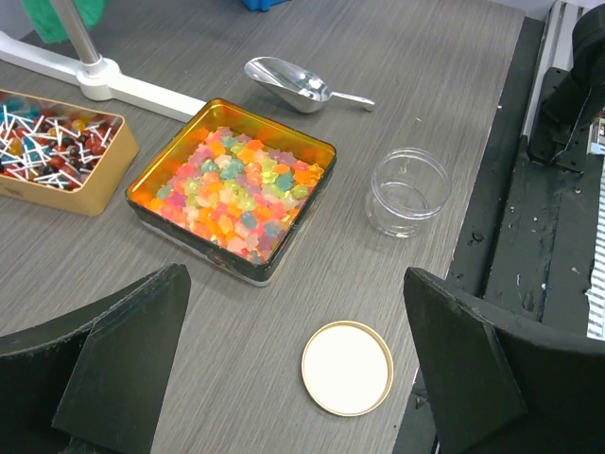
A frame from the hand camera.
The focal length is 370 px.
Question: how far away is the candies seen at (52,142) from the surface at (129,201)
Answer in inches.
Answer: 6.7 inches

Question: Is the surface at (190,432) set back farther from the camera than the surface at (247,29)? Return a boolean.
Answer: false

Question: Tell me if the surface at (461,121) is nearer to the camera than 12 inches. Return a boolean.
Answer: false

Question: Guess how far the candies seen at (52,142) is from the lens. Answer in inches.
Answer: 17.7 inches

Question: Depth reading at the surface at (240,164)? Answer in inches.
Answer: 17.9 inches

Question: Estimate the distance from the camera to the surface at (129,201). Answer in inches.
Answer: 14.7 inches

